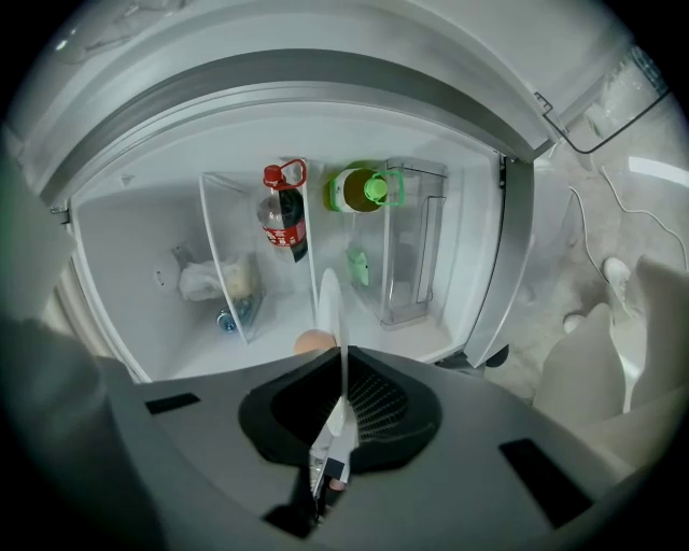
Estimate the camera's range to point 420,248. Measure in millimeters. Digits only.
361
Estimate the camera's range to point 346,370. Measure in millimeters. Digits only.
100
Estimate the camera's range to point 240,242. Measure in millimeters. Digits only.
532
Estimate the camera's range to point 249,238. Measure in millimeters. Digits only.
537
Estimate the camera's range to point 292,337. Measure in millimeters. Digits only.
404
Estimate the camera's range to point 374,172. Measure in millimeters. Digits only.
281
